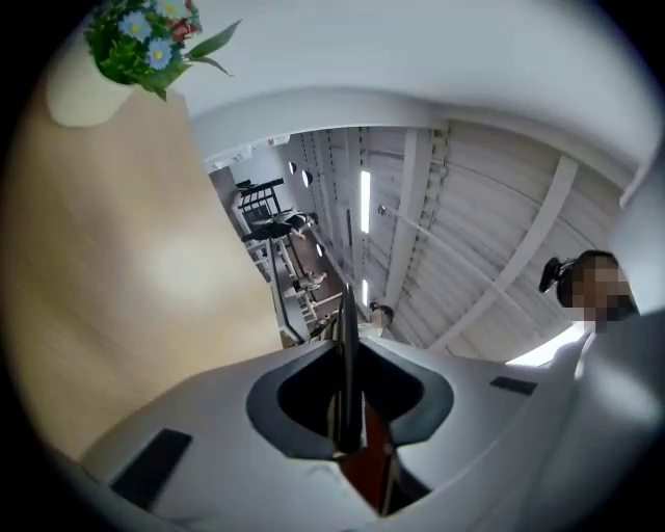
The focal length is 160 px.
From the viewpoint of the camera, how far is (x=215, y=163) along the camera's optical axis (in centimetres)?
119.0

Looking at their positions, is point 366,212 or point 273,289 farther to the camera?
point 366,212

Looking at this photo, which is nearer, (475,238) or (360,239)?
(475,238)

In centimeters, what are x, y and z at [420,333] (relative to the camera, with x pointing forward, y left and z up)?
(346.2, -192.1, -181.9)

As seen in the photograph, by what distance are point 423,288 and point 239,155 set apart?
363.9 cm

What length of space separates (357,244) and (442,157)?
298.8 cm

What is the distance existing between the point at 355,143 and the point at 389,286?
3254 millimetres

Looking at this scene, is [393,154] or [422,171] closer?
[422,171]

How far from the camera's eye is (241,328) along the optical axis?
0.374m

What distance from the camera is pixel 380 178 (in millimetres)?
2819

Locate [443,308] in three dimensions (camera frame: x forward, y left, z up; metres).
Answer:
(2.572, -1.873, -0.896)

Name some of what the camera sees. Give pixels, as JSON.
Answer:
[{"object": "calculator", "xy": [345, 364]}]

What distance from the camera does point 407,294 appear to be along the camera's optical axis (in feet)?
11.541

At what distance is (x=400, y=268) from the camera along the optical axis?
3.163 metres

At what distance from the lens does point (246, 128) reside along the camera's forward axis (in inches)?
27.21

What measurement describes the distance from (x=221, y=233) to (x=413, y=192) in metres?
2.256

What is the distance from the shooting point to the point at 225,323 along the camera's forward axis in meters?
0.311

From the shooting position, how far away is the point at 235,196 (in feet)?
10.420
